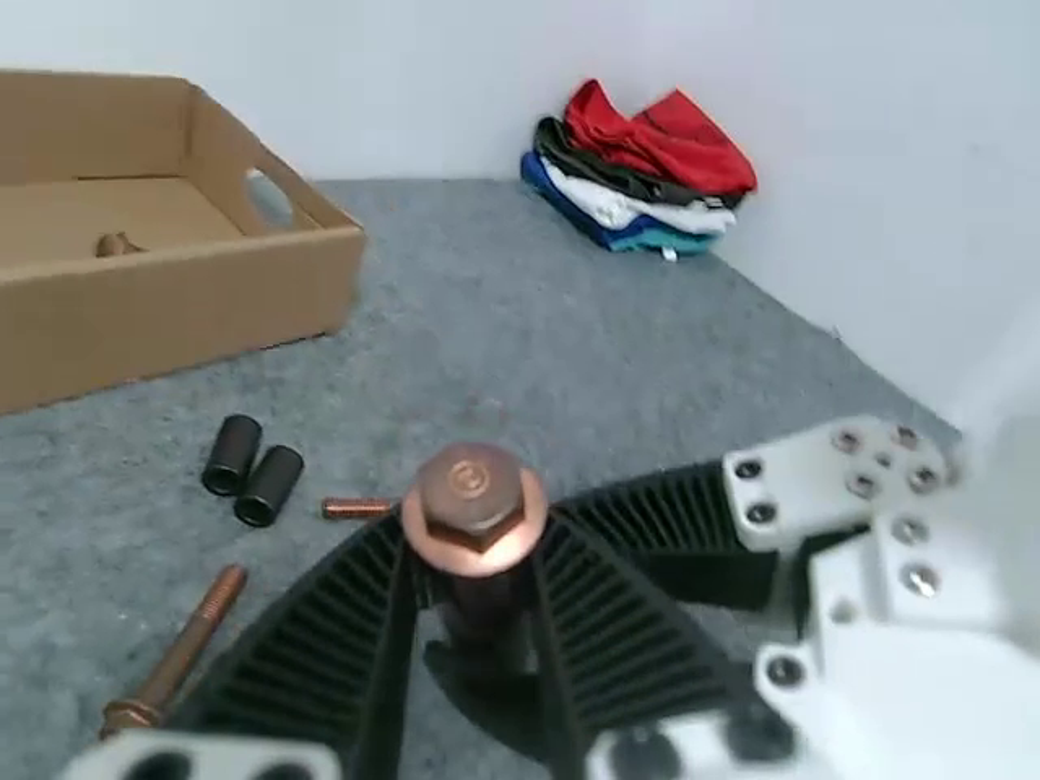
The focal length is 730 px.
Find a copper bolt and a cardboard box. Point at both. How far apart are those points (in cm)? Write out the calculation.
Copper bolt: at (142, 710), depth ≈ 22.5 cm
Cardboard box: at (142, 158), depth ≈ 47.3 cm
Offset across the image ≈ 27.7 cm
Depth offset = 47.3 - 22.5 = 24.8 cm
Distance = √(offset across the image² + depth offset²) = √(27.7² + 24.8²) = 37.2 cm
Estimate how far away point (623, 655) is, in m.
0.089
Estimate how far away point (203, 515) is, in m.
0.304
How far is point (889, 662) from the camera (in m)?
0.109
